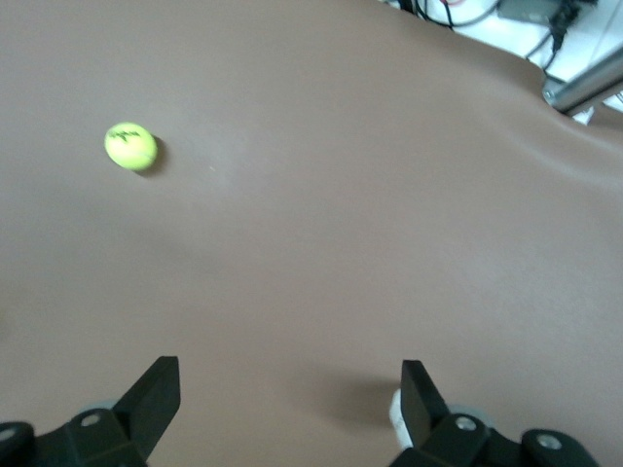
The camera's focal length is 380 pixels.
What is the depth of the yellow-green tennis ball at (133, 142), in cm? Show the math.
True span ≈ 6.5 cm
Opposite edges: (115, 161), (146, 131)
Span in pixels = sqrt((146 - 115)^2 + (161 - 131)^2) = 43 px
Depth = focal length * true span / span in pixels = 380 * 6.5 / 43 = 57.4 cm
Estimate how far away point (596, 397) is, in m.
0.561
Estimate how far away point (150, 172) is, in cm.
60.9
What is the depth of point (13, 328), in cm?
62.0
